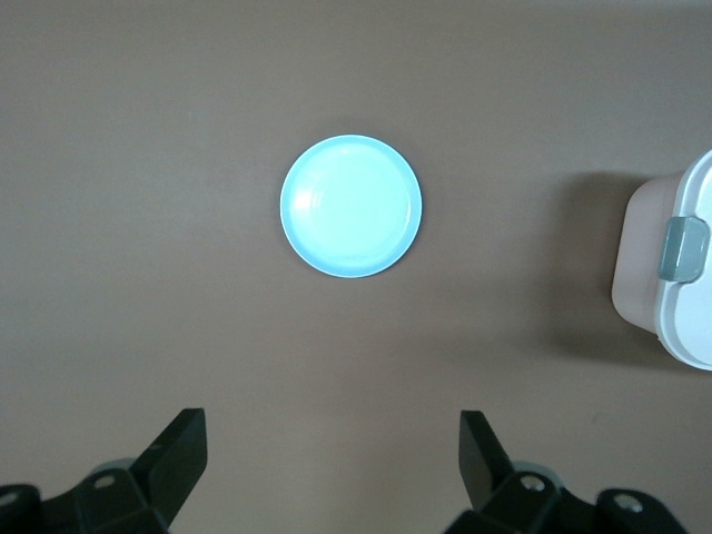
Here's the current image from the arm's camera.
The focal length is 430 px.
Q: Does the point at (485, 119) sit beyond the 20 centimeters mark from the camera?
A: yes
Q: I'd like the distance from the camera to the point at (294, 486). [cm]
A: about 62.1 centimeters
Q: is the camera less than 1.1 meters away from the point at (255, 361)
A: yes
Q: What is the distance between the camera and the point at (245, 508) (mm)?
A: about 626 millimeters
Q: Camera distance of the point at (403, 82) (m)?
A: about 0.568 meters
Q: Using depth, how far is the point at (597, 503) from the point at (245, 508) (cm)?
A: about 64.2 centimeters
